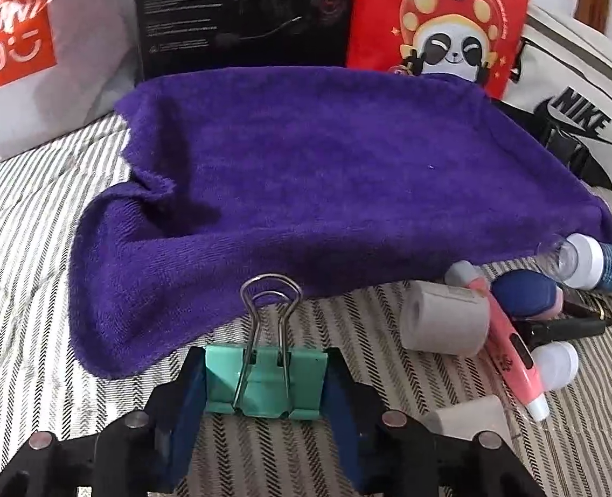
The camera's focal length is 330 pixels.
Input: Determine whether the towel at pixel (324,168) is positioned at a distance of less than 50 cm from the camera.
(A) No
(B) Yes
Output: B
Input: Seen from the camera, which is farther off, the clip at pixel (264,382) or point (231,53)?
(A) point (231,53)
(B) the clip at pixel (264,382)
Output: A
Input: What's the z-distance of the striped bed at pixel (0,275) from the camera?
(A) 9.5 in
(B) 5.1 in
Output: B
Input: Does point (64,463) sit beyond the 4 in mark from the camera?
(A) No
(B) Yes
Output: A
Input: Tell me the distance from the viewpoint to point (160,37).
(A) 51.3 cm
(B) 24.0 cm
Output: B
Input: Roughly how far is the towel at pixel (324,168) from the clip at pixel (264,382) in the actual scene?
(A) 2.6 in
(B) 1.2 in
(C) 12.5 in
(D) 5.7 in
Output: D
